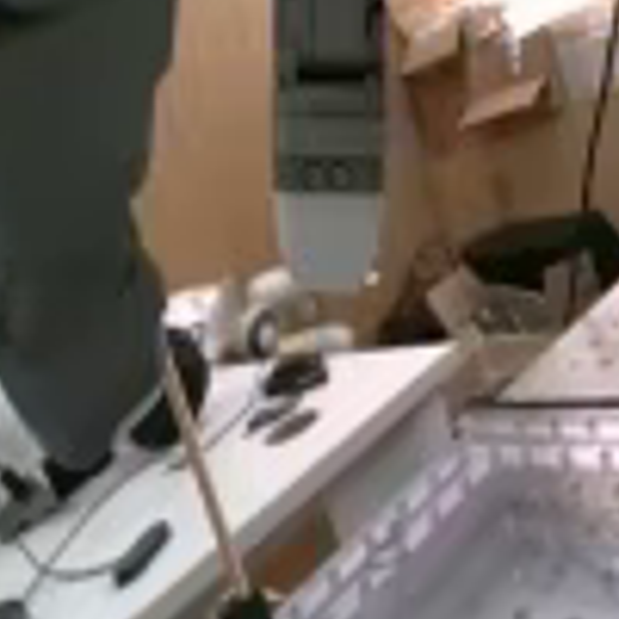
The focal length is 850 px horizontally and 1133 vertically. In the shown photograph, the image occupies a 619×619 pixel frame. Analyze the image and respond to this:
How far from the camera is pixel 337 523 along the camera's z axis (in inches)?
32.55

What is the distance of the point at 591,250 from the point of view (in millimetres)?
2454

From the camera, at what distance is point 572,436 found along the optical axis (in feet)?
1.419

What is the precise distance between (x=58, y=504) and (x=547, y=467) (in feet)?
2.468

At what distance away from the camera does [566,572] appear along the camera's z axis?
0.336 meters

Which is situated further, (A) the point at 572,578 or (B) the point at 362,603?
(B) the point at 362,603

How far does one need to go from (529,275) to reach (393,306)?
936 mm

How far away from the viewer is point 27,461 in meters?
1.088

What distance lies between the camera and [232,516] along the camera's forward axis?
0.765m

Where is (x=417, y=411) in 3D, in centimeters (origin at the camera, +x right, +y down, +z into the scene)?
(11.2, 7.8, 86.9)

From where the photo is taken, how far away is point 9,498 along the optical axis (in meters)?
1.115

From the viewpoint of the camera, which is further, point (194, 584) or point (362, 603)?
point (194, 584)

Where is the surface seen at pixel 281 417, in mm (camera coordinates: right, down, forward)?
(-28, 88, 948)

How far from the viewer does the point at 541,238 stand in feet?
8.494

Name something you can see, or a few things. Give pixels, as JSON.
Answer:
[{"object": "thin stick", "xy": [213, 492]}]

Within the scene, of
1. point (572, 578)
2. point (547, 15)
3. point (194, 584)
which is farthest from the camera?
point (547, 15)

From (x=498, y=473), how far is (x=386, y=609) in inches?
3.74

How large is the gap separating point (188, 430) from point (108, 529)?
0.604m
